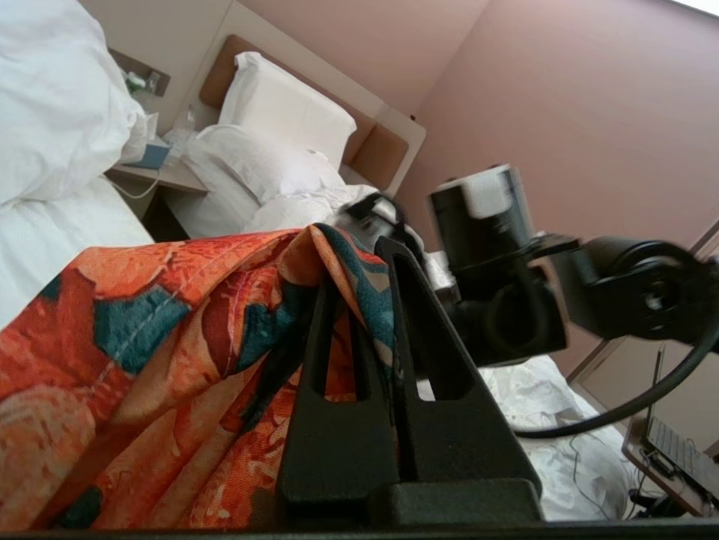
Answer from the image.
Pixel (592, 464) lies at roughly 141.2 cm from the camera.
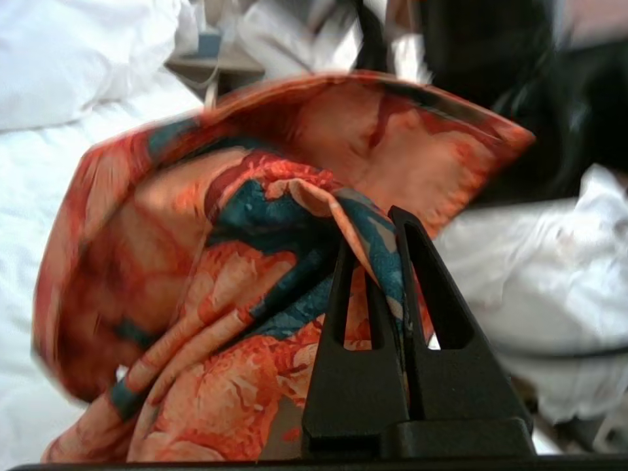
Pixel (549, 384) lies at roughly 105.5 cm from the camera.
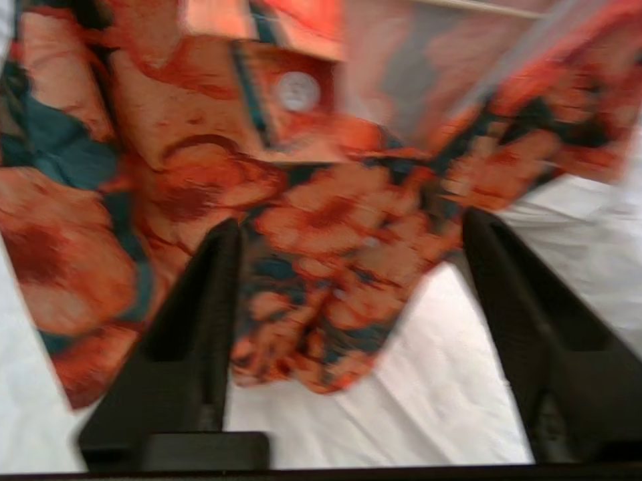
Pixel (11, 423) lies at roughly 54.2 cm from the camera.
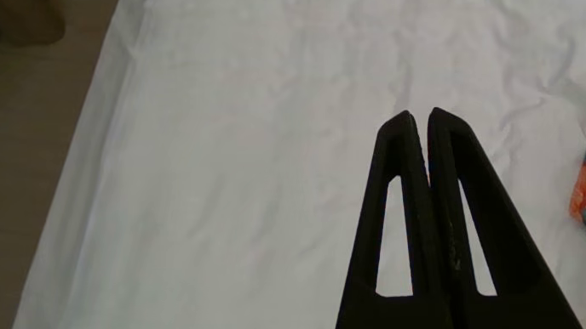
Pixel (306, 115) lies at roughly 62.4 cm from the camera.
